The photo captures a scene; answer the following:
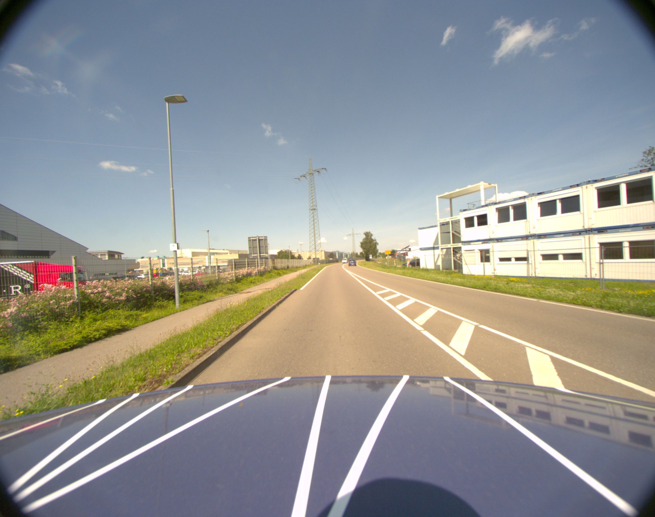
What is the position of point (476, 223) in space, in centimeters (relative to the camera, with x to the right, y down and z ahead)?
(1183, -299, 1839)

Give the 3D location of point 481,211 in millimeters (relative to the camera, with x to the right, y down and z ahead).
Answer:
(11924, -3885, 18031)

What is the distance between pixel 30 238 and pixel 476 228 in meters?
86.4

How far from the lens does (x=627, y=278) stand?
11856mm

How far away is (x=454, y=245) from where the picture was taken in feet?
78.7

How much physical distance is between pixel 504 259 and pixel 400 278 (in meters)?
8.04

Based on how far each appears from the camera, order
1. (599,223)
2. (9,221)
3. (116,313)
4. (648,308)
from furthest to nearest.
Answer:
(9,221) → (599,223) → (116,313) → (648,308)

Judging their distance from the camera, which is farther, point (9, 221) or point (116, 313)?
point (9, 221)

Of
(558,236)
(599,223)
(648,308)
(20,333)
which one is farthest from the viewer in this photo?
(558,236)

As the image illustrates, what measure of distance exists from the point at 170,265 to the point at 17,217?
7418 cm

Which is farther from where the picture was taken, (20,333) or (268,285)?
(268,285)

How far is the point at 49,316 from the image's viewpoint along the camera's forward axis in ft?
18.4

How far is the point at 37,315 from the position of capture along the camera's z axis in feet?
17.7

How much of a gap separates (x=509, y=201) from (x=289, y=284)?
1641 cm

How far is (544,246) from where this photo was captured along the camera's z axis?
579 inches

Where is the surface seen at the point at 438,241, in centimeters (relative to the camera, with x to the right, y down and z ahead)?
(1353, -236, 2847)

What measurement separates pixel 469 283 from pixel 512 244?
7.64 m

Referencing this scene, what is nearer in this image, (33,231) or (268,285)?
(268,285)

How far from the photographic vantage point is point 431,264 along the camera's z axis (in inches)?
1159

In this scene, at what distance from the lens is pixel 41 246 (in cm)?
5381

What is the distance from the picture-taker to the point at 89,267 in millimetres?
6493

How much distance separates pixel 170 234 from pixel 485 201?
958 inches

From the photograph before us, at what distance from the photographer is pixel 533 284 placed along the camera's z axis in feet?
35.8
